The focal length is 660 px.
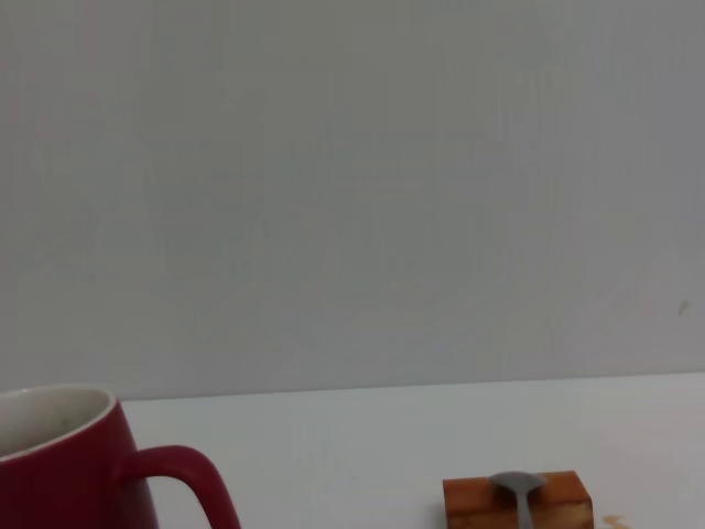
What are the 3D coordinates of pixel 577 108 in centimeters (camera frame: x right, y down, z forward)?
(13.7, -9.9, 42.4)

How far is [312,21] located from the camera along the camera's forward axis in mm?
423

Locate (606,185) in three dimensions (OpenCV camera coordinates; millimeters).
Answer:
(159, -52, 435)

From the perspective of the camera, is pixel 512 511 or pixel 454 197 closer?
pixel 512 511

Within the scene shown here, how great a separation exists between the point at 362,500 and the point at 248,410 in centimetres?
15.5

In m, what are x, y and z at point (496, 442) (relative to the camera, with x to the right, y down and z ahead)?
(0.078, 0.101, 0.384)

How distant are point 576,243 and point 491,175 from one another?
7.3cm

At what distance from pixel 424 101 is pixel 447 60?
0.029m

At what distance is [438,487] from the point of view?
0.341 meters

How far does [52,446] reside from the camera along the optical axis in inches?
8.41

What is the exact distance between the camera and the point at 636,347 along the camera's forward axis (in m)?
0.460

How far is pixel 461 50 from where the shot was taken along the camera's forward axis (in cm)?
42.0

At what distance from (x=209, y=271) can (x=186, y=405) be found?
10.2 centimetres

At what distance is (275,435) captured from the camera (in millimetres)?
422

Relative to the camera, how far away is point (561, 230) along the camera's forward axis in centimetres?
44.4

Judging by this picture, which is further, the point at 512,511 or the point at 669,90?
the point at 669,90

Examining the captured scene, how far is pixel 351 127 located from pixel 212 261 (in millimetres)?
136

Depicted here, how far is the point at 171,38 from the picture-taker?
433mm

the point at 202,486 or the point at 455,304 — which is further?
the point at 455,304

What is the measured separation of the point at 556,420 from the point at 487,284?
10.0 centimetres

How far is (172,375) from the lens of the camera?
0.497 m
